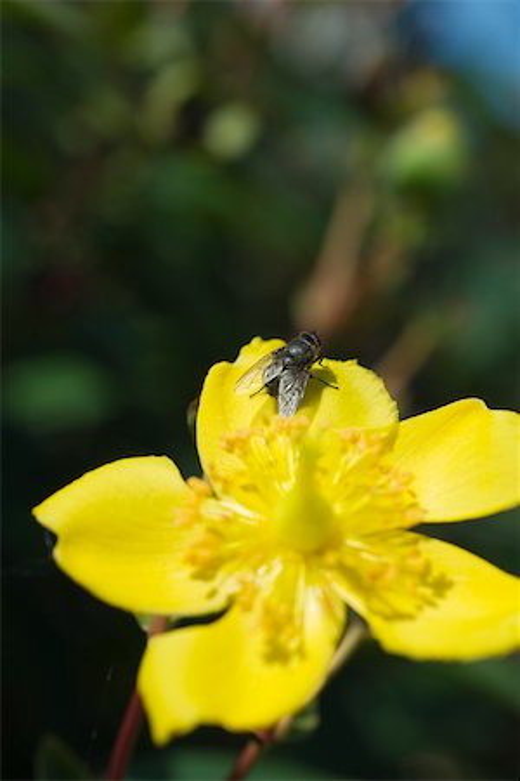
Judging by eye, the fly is 6.5 inches from the camera.
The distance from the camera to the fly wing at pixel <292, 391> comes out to 6.5 inches.
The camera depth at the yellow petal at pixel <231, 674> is 5.8 inches.
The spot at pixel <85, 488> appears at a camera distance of 6.0 inches.
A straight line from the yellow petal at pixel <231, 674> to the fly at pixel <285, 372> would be 1.2 inches long.
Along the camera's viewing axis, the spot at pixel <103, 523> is 6.0 inches out.
